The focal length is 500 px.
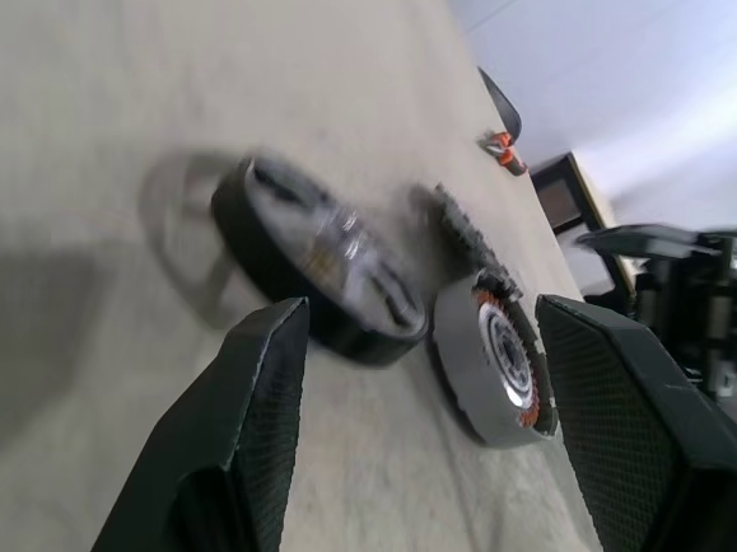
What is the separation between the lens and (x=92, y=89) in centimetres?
14.5

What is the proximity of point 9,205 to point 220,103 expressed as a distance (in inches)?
3.86

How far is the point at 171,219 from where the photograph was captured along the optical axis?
148 mm

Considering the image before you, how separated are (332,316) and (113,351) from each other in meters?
0.055

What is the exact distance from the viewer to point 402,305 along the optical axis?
0.593 feet

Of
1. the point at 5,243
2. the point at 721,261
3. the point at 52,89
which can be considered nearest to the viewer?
the point at 5,243

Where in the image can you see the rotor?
(321,262)

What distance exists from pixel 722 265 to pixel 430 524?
0.183 metres

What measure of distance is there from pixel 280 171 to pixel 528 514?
0.232 metres

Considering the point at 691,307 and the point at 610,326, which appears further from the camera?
the point at 691,307

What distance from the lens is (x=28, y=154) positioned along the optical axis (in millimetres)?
120

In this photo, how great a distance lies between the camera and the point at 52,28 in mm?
141

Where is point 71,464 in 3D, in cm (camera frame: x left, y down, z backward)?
(5.9, 3.8, -9.9)

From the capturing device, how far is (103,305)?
0.390ft

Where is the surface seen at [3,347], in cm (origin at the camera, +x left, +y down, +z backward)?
(7.1, 1.4, -9.7)

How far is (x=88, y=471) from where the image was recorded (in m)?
0.101

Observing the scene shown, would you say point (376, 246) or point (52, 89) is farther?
point (376, 246)

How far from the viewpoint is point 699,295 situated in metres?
0.244
